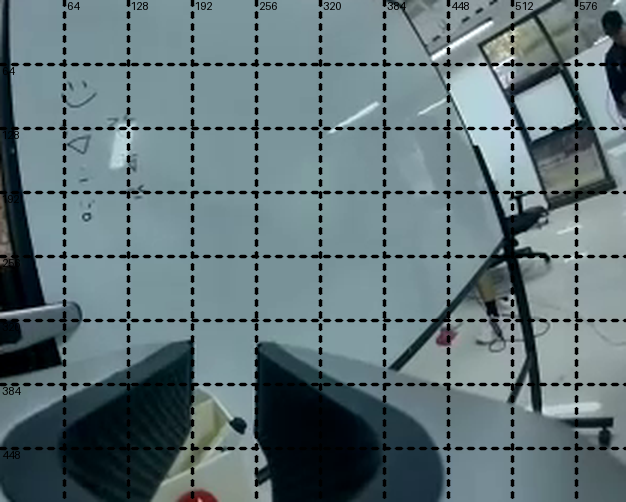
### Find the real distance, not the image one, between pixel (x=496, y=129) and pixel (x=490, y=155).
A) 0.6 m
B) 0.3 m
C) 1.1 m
B

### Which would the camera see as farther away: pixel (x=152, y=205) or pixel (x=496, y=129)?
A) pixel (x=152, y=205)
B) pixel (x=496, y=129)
B

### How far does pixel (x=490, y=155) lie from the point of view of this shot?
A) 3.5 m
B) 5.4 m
A

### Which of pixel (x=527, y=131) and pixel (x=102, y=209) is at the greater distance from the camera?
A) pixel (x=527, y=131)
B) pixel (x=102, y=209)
A

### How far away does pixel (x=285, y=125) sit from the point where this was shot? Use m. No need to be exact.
0.4 m.

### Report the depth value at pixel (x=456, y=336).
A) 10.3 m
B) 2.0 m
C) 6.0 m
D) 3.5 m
B

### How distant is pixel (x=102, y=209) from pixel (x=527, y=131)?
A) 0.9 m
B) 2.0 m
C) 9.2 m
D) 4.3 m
D

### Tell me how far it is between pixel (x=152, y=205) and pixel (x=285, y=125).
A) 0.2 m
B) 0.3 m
A

